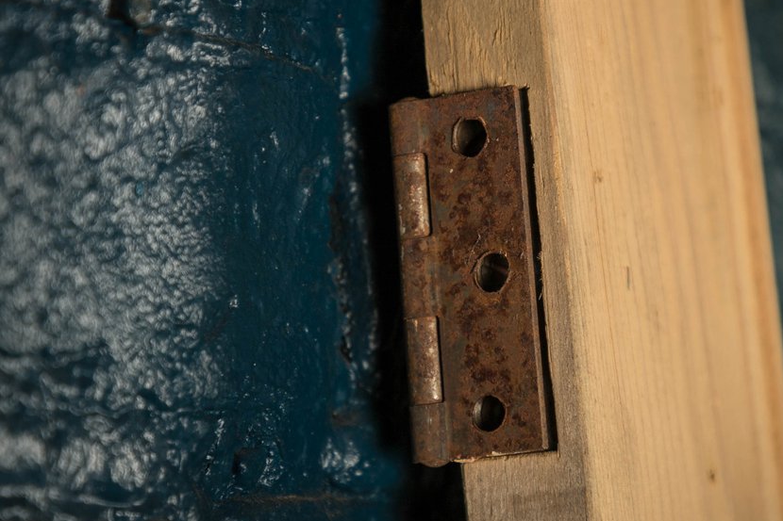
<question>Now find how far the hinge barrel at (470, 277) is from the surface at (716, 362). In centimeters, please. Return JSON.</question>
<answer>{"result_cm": 6.4}</answer>
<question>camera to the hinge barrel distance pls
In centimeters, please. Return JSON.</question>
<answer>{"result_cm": 33.0}</answer>
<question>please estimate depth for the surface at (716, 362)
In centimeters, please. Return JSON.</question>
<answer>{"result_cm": 35.8}</answer>
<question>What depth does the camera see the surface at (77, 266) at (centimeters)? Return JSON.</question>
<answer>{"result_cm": 32.8}</answer>
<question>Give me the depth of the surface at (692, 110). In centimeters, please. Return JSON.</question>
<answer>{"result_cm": 36.3}</answer>
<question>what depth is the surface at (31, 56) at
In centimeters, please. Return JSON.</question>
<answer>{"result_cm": 32.8}</answer>
